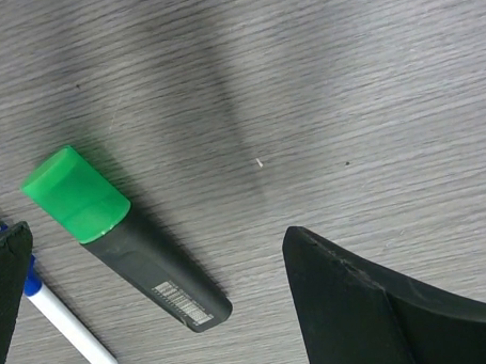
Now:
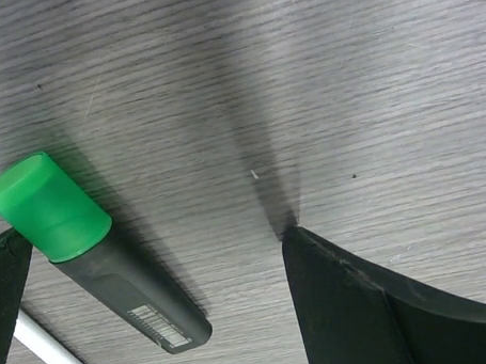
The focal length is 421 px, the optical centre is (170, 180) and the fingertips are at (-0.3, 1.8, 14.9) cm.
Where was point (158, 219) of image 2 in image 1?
[177, 205]
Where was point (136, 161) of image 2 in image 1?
[157, 151]
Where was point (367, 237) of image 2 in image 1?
[363, 221]
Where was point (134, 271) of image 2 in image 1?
[154, 250]
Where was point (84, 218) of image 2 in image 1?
[106, 202]
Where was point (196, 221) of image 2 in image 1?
[209, 206]
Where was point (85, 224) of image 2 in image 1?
[107, 208]
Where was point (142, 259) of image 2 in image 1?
[162, 241]
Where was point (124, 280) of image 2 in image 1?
[145, 257]
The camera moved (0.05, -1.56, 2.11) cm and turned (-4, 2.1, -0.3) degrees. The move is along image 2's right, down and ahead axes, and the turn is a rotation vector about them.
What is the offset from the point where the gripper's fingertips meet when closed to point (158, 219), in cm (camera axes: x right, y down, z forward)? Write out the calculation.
Match in image 1: (177, 205)
Lens distortion: small
With the camera's turn undone = (177, 205) rotated by (4, -2.1, 0.3) degrees = (162, 176)
Parallax in y = 176 − 219 = -43 px
Pixels from centre = 176 − 180 = -4 px
Depth = (focal length × move down − pixels from centre × move ahead) ÷ parallax = (421 × (-1.56) − (-4) × 2.11) ÷ (-43) = (-656.76 − (-8.44)) ÷ (-43) = -648.32 ÷ (-43) = 15.1 cm
Right of the camera = (x − centre x) × depth ÷ focal length = (158 − 170) × 15.1 ÷ 421 = -0.4 cm
Down from the camera = (y − centre y) × depth ÷ focal length = (219 − 180) × 15.1 ÷ 421 = 1.4 cm
From the fingertips = (right, down, depth) − fingertips = (-0.4, 1.4, 15.1) − (-0.3, 1.8, 14.9) = (-0.1, -0.4, 0.2) cm
Between the fingers? yes
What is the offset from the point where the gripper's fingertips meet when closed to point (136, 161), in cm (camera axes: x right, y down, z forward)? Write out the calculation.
Match in image 1: (157, 151)
Lens distortion: small
With the camera's turn undone = (157, 151) rotated by (4, -2.1, 0.3) degrees = (142, 121)
Parallax in y = 121 − 161 = -40 px
Pixels from centre = 121 − 180 = -59 px
Depth = (focal length × move down − pixels from centre × move ahead) ÷ parallax = (421 × (-1.56) − (-59) × 2.11) ÷ (-40) = (-656.76 − (-124.49)) ÷ (-40) = -532.27 ÷ (-40) = 13.3 cm
Right of the camera = (x − centre x) × depth ÷ focal length = (136 − 170) × 13.3 ÷ 421 = -1.1 cm
Down from the camera = (y − centre y) × depth ÷ focal length = (161 − 180) × 13.3 ÷ 421 = -0.6 cm
From the fingertips = (right, down, depth) − fingertips = (-1.1, -0.6, 13.3) − (-0.3, 1.8, 14.9) = (-0.8, -2.4, -1.6) cm
Between the fingers? no
